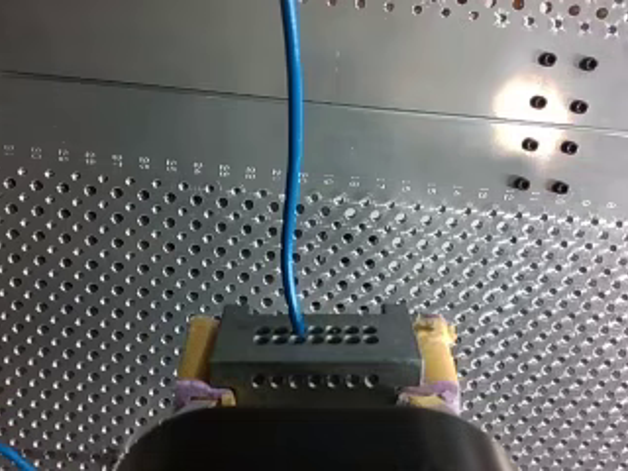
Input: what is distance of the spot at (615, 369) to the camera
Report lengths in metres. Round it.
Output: Estimated at 0.50 metres.
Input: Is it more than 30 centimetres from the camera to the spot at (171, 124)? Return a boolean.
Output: True
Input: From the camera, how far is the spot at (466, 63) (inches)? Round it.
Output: 17 inches from the camera.
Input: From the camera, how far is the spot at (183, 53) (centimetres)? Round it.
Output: Looks like 42 centimetres.
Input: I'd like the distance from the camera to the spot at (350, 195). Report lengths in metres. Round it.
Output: Depth: 0.46 metres.
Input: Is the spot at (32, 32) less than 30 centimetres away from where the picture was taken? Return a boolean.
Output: False
